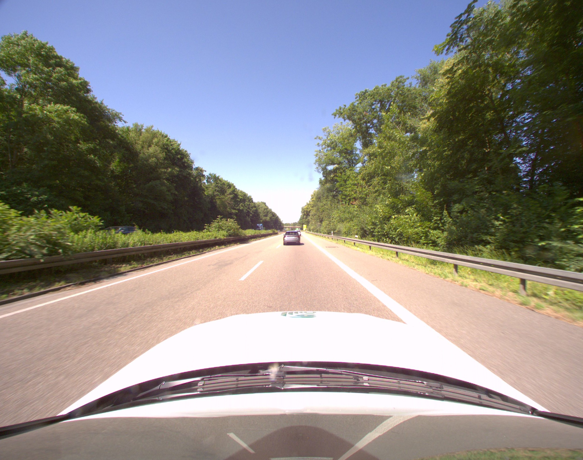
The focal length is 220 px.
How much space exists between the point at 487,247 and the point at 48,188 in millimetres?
35108

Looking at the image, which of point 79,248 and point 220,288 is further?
point 79,248

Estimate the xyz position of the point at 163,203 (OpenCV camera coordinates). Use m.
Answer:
(-21.41, -4.00, 35.41)

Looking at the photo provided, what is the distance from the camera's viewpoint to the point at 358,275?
7.15m

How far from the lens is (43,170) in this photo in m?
20.5

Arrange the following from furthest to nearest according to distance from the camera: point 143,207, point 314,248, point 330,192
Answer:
point 330,192 > point 143,207 > point 314,248

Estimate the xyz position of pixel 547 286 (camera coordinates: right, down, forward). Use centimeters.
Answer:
(577, 132, 500)

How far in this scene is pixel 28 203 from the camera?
18812 millimetres

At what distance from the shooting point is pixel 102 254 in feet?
25.4

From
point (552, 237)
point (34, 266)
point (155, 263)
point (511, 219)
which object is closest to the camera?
point (34, 266)

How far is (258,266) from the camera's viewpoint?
9044 mm

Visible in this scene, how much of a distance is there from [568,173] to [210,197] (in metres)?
63.6

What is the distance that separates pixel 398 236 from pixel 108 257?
15.2 meters

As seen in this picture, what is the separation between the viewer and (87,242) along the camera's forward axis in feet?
25.7

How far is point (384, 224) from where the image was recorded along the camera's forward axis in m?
14.7

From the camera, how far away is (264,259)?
11585 mm

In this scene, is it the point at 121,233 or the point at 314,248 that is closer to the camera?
the point at 121,233

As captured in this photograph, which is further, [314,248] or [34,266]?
[314,248]

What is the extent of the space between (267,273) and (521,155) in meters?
11.6

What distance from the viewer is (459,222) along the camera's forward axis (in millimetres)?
8916

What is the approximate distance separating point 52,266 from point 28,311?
106 inches

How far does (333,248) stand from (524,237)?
1133cm

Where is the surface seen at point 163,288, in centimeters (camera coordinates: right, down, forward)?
(-351, 159, 582)
